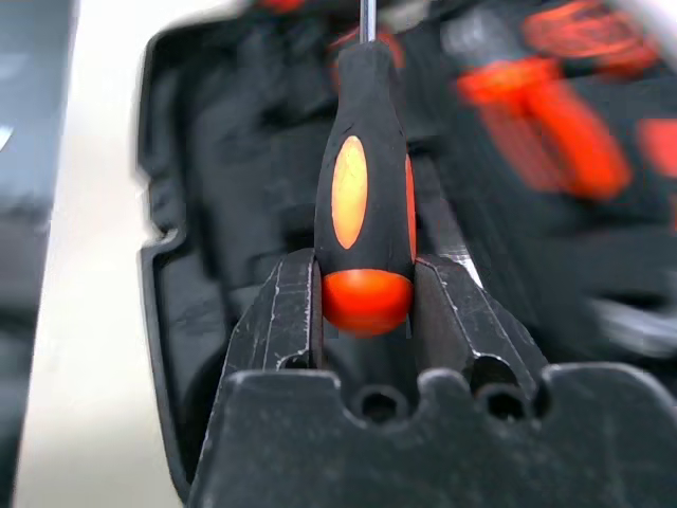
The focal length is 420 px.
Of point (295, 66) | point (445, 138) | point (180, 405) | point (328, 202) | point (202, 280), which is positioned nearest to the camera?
point (328, 202)

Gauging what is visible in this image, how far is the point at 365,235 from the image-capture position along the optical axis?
9.5 centimetres

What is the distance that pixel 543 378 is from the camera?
0.060 m

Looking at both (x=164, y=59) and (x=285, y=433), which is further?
(x=164, y=59)

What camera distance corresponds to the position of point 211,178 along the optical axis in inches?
7.57

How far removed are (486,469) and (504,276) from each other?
0.403ft

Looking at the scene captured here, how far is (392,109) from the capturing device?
0.116 metres

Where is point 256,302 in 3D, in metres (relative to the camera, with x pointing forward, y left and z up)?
(0.079, 0.015, -0.010)

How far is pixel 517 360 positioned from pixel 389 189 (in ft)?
0.170

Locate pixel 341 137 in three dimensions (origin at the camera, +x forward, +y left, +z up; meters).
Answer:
(0.110, -0.002, 0.030)

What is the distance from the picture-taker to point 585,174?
0.613ft

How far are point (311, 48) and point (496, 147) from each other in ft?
0.360

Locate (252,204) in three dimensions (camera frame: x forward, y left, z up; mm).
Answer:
(186, 37, 21)

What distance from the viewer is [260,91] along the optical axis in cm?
20.8

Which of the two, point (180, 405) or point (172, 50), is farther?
point (172, 50)

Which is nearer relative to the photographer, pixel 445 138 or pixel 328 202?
pixel 328 202

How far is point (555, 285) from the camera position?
0.498 feet

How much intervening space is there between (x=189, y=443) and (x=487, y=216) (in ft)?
0.445

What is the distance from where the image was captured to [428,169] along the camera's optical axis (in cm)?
18.5

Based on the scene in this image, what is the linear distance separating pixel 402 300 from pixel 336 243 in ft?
0.064

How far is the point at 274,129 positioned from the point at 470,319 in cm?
16.0

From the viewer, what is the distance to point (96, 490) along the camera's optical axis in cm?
13.5

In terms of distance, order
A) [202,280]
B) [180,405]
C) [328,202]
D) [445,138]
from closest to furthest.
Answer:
[328,202]
[180,405]
[202,280]
[445,138]
